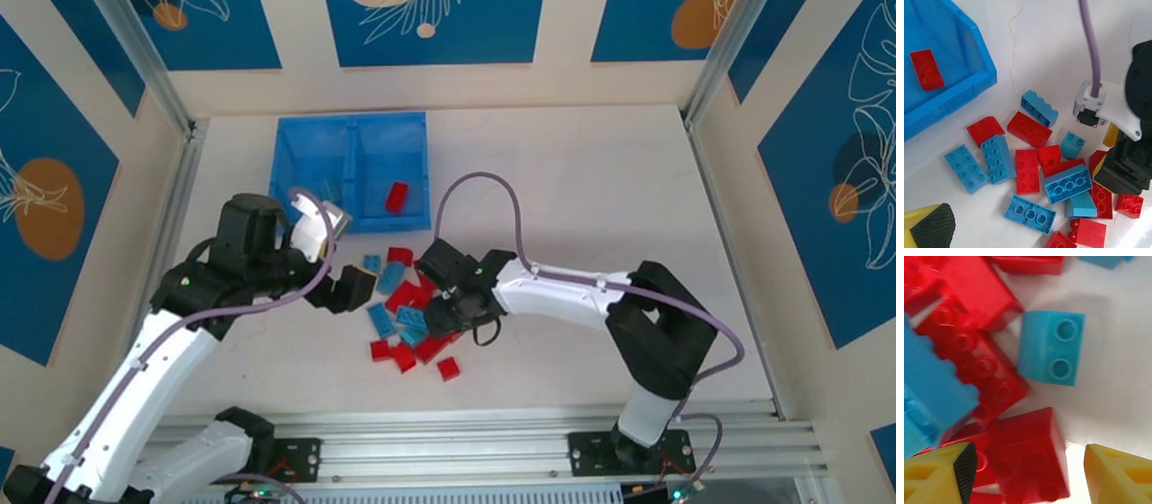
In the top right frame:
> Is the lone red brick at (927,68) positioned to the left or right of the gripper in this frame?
left
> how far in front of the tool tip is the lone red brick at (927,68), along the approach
11.2 inches
